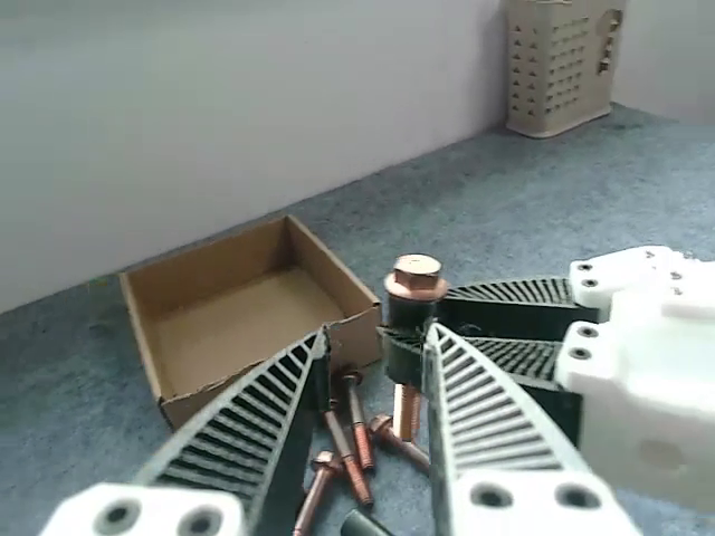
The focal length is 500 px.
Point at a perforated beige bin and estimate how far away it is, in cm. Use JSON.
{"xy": [559, 61], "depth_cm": 59.1}
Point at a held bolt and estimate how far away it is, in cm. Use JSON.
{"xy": [413, 286], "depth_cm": 16.2}
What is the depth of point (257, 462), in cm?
8.8
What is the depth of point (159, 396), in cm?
28.8
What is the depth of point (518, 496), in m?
0.07
